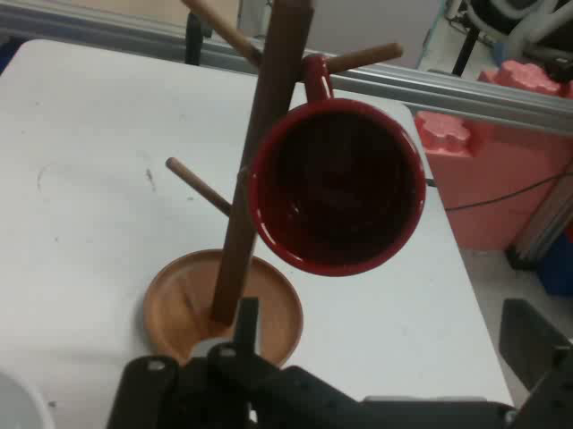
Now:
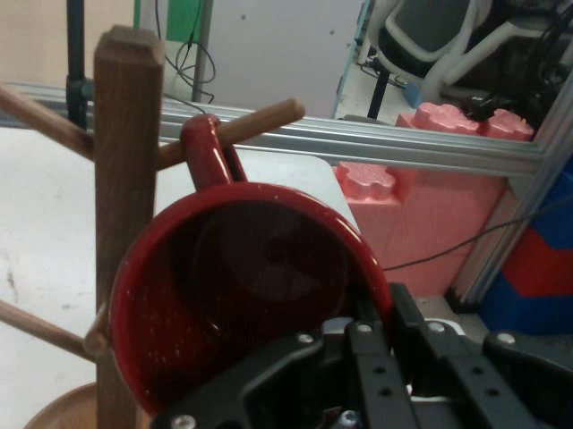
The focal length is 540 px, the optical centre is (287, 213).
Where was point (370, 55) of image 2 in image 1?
[460, 10]
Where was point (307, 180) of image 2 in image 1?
hidden
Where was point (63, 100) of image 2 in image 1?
[182, 36]
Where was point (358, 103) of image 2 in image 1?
[443, 58]
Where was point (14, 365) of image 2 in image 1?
[156, 233]
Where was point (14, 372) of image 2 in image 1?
[156, 238]
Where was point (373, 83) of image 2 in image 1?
[461, 40]
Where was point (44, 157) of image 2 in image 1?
[170, 83]
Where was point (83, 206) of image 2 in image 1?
[201, 125]
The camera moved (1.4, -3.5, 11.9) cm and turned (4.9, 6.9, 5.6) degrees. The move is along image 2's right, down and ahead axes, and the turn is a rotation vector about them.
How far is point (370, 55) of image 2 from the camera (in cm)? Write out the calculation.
Same point in image 1: (460, 10)
Lens distortion: small
Without the rotation = (460, 10) rotated by (-4.9, -6.9, -5.6) degrees = (370, 54)
Shift in y = 54 - 55 = -1 px, too small to triangulate
Estimated depth ~ 283.4 cm
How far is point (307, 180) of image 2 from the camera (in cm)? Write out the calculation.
Same point in image 1: hidden, so can't triangulate
Estimated depth ~ 75.0 cm
